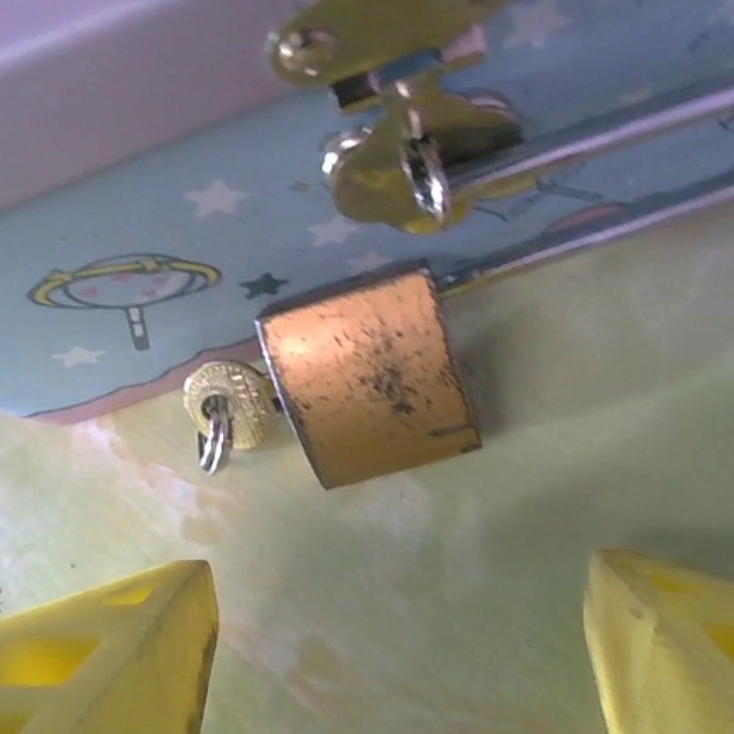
### Please say distance from gripper finger tip until the padlock at x=371, y=376. Reply in plain English.
Straight-line range from the fingertips to the padlock at x=371, y=376: 1.2 inches.

### how much sideways and how much vertical for the gripper to target the clasp at x=408, y=168
Use a full sentence.
Lining the jaws up with the clasp at x=408, y=168 requires a translation of 0.0 inches to the right and 2.3 inches up.

### What would it take, sideways and vertically, for the arm to point at the tin at x=95, y=244? Use a full sentence.
The lateral and vertical move bringing the gripper in line with the tin at x=95, y=244 is 1.3 inches to the left and 2.0 inches up.

